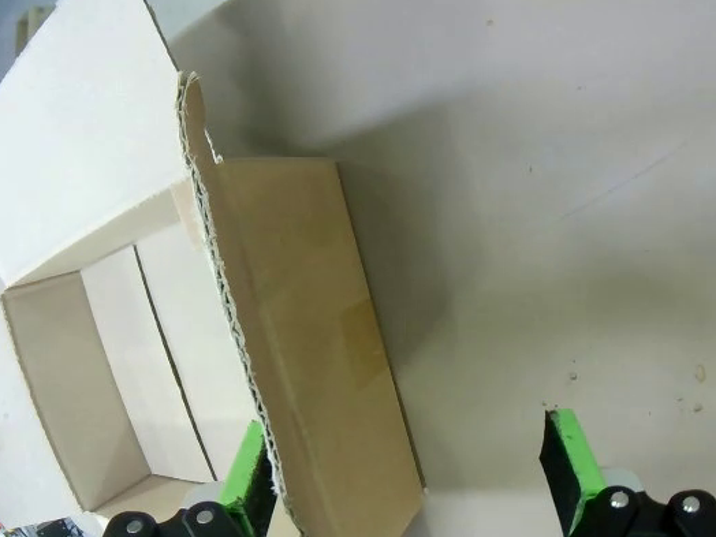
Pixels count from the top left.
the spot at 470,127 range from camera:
26.3 centimeters.
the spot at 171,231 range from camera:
39.3 centimeters.
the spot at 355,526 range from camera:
24.1 centimeters.
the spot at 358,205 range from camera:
30.7 centimeters.
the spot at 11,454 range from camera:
40.0 centimeters.
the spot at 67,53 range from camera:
22.4 centimeters.
